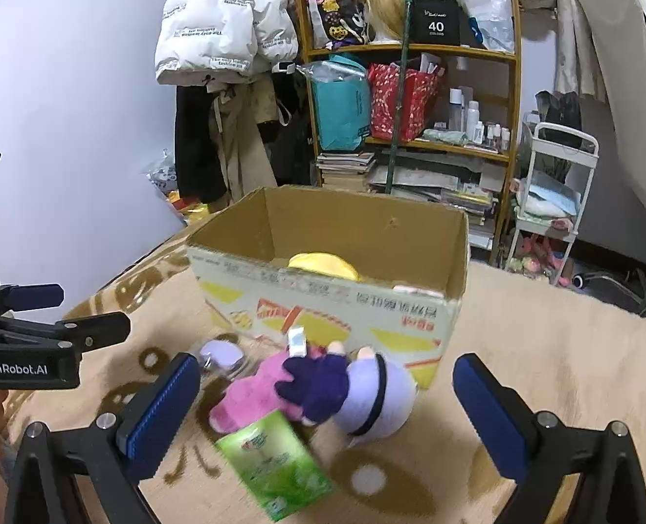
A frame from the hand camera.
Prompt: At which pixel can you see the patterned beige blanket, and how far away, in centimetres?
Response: (573,385), 21.0 centimetres

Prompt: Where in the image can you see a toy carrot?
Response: not visible

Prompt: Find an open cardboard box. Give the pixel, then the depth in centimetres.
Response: (338,306), 22.2 centimetres

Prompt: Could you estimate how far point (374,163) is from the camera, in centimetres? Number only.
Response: 102.9

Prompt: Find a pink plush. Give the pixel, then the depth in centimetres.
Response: (250,394), 21.6 centimetres

